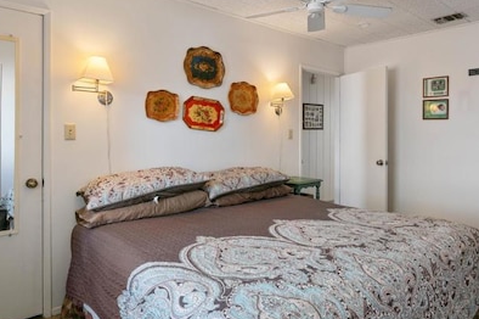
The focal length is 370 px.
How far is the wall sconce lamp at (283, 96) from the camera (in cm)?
389.3
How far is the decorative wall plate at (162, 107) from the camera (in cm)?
312.1
